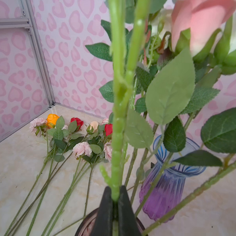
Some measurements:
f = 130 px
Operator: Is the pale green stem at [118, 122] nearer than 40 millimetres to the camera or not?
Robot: nope
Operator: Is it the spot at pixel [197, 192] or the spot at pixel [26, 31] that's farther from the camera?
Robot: the spot at pixel [26, 31]
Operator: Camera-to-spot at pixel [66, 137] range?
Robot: around 553 millimetres
